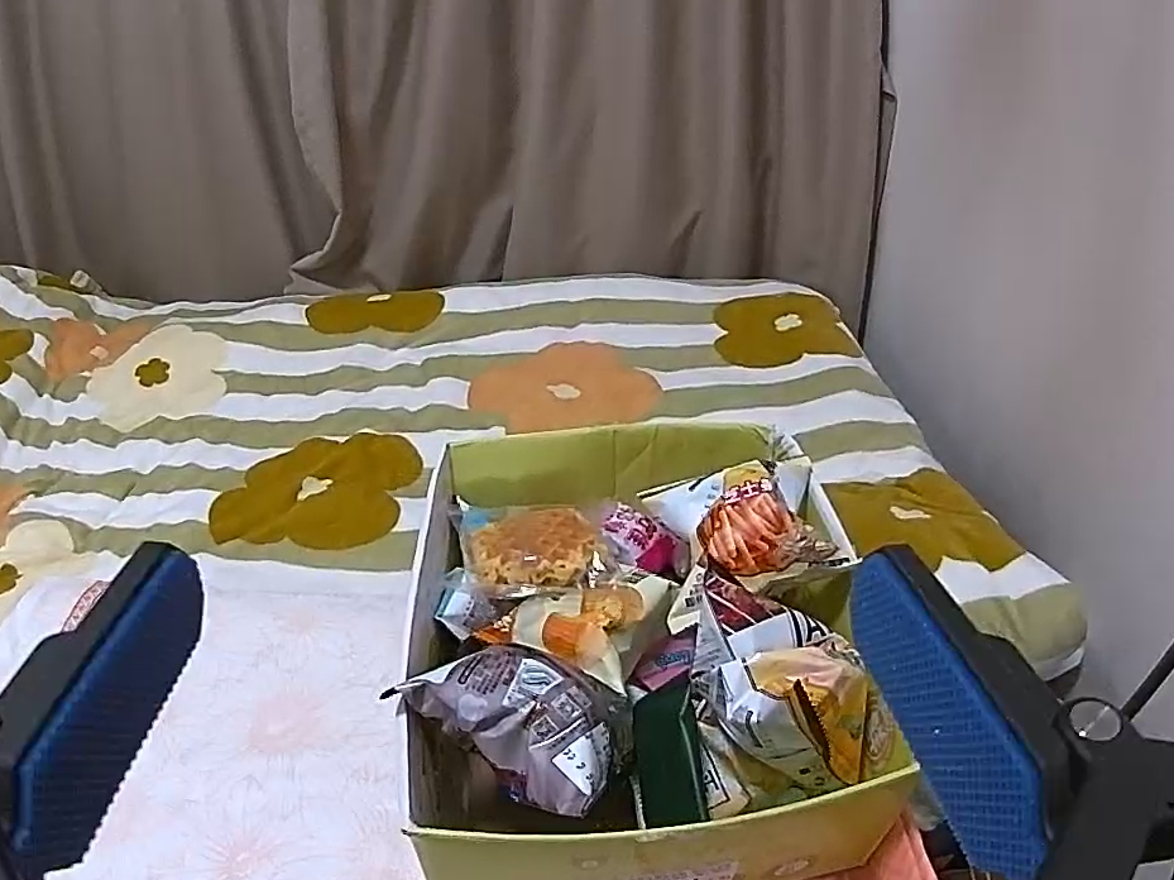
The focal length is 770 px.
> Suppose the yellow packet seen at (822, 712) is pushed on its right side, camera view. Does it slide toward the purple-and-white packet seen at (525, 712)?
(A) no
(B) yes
B
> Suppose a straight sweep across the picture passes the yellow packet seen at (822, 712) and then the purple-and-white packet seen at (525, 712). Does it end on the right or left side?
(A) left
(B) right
A
